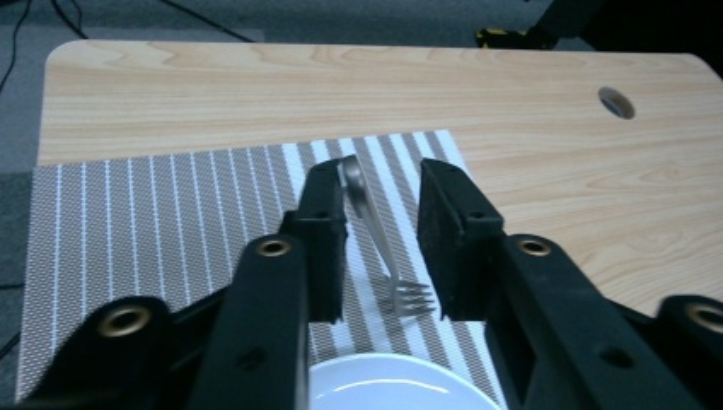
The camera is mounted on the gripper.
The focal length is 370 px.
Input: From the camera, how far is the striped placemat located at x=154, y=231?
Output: About 22.2 centimetres
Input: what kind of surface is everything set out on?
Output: a light wood-grain table with a striped mat on it.
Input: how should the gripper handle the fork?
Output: hold it firmly by the handle and keep the prongs from hitting anything.
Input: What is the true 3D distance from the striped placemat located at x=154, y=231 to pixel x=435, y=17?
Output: About 162.8 centimetres
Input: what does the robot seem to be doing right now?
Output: it looks like it's picking up or placing a fork while setting the table.
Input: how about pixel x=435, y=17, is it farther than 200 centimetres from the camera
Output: No
